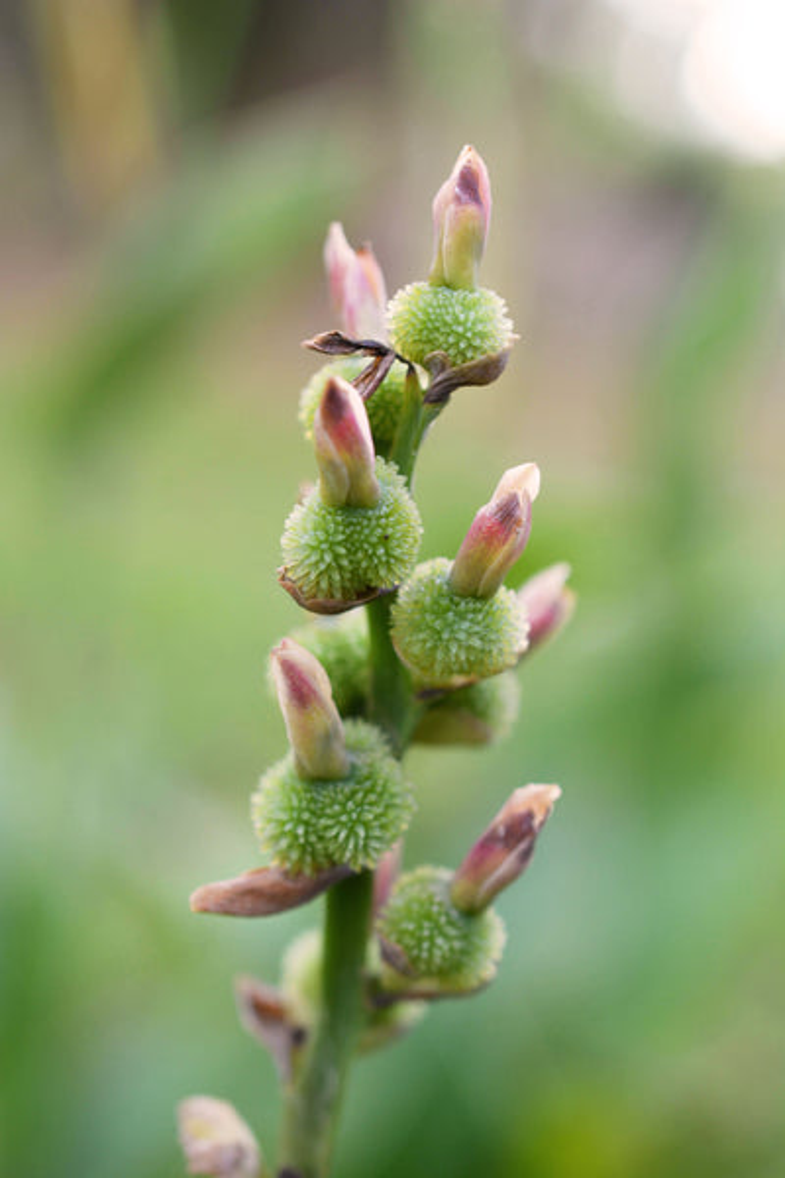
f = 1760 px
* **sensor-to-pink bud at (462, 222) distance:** 6 in
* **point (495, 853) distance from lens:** 6 in
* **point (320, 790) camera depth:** 6 in
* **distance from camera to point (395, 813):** 6 in
